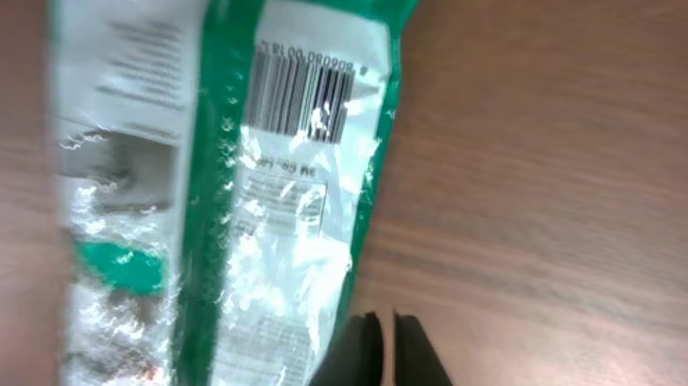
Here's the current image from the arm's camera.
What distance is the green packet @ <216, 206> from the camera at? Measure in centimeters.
About 18.1 cm from the camera.
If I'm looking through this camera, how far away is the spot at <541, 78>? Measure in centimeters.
The spot at <541, 78> sits about 16.1 cm away.
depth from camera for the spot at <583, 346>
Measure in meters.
The depth is 0.189 m.
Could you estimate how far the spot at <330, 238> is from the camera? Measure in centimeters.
That's 18.1 cm.
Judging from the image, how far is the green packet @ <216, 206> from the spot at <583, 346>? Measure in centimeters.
Approximately 16.5 cm.
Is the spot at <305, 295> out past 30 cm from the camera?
no
